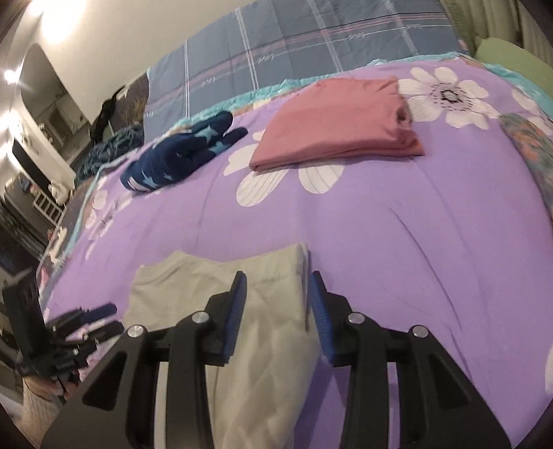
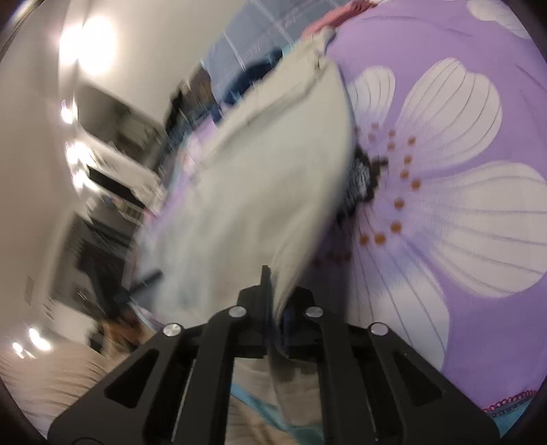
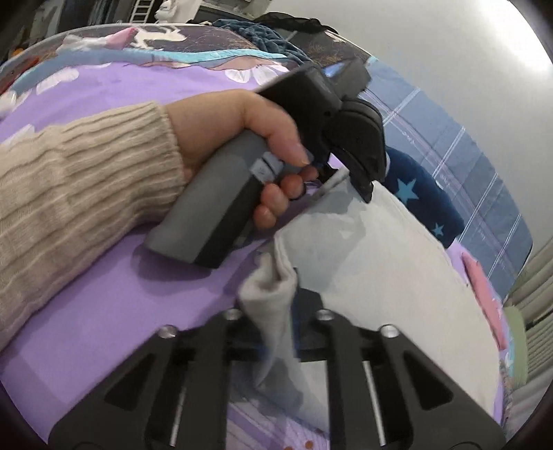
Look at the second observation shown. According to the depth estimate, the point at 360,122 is 15.6cm from the camera.
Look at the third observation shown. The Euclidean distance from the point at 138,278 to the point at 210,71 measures 46.0cm.
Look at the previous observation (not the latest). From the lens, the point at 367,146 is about 14.2cm away.
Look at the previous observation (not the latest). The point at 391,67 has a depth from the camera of 14.0cm.
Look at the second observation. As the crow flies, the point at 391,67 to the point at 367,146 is 10.0cm.
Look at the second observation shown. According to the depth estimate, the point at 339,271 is 12.3cm from the camera.
